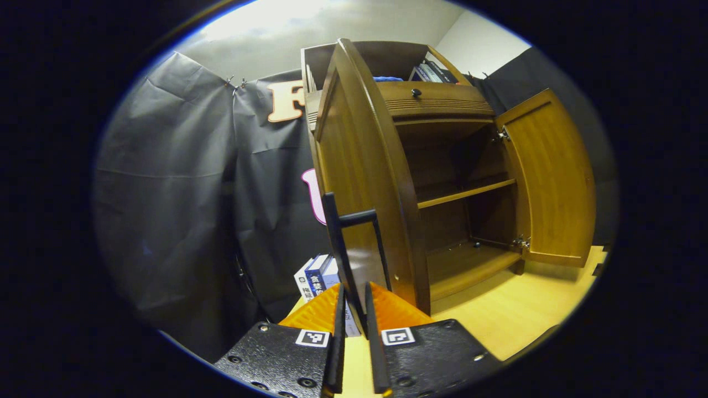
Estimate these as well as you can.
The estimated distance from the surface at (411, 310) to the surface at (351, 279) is 2 inches.
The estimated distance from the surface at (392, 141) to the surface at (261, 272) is 27 inches.
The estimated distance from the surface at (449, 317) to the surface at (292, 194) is 29 inches.
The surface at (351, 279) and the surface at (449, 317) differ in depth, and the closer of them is the surface at (351, 279).
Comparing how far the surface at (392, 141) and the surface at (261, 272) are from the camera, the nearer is the surface at (392, 141).
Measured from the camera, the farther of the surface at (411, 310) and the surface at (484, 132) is the surface at (484, 132).
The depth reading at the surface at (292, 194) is 28 inches.
